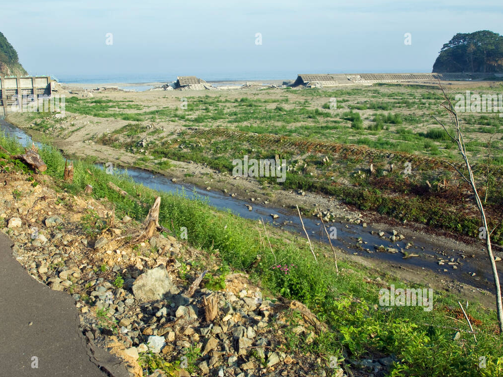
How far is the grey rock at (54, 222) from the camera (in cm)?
803.9
